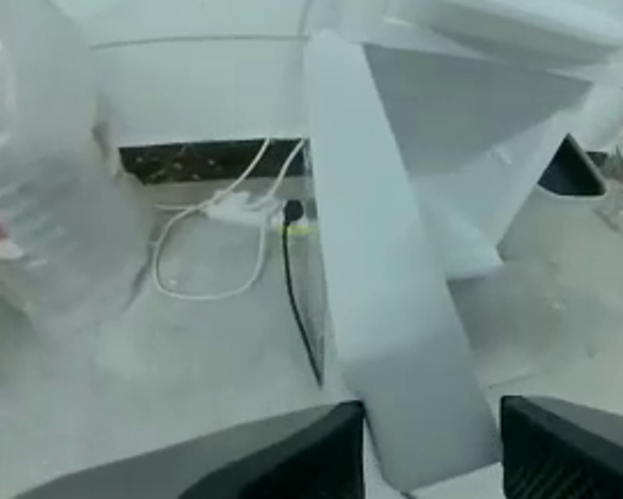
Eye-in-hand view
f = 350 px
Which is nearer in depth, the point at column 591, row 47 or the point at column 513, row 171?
The point at column 591, row 47.
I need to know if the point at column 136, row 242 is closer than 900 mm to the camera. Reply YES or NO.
YES.
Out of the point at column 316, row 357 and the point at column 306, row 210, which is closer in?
The point at column 316, row 357.
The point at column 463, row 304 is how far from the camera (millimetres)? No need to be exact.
558 mm.
